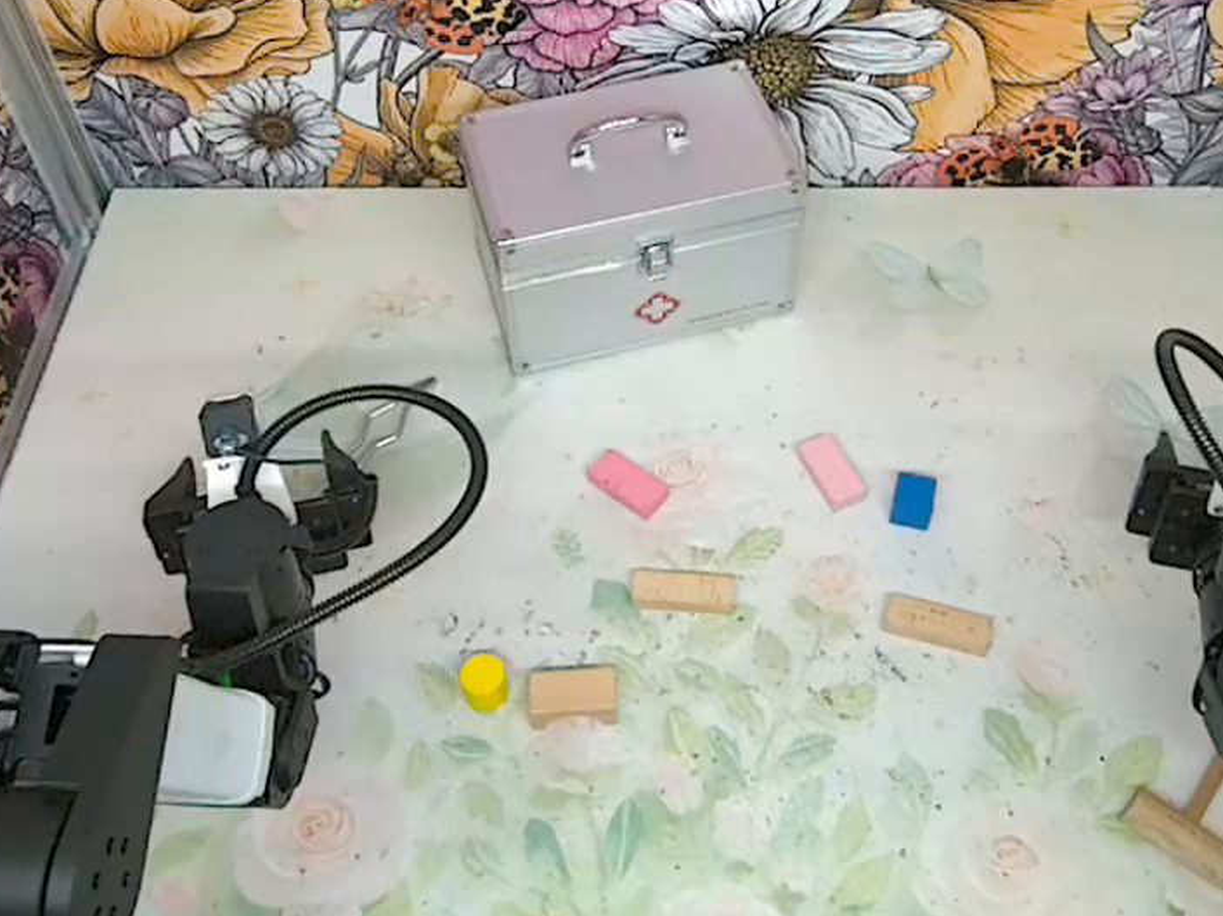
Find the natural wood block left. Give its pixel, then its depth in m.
(655, 587), 0.967 m
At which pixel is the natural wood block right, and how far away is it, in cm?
(965, 629), 94.7 cm
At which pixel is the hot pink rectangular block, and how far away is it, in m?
(619, 478), 1.031 m
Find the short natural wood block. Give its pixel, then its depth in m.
(582, 693), 0.902 m
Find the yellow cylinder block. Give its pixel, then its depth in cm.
(484, 683), 90.5 cm
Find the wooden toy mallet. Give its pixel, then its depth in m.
(1178, 833), 0.843 m
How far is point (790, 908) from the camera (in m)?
0.84
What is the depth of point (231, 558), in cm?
71.8
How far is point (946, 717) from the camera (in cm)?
91.6
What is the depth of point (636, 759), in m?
0.89
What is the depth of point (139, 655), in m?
0.52
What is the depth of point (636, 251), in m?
1.03
